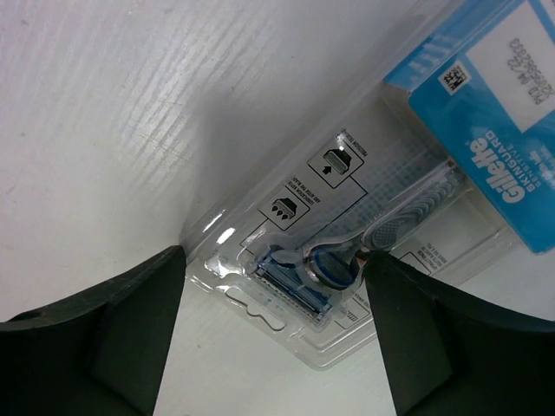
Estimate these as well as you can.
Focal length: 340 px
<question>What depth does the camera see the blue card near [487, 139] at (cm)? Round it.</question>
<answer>Around 11 centimeters.</answer>
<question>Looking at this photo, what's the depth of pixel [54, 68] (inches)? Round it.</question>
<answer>About 5 inches from the camera.</answer>
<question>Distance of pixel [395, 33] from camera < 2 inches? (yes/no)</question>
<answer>no</answer>
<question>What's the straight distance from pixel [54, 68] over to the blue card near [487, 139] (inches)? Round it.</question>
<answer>Estimated: 6 inches.</answer>
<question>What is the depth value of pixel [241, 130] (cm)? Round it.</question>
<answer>The depth is 13 centimeters.</answer>
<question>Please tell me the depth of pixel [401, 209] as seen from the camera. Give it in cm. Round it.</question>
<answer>Approximately 12 centimeters.</answer>
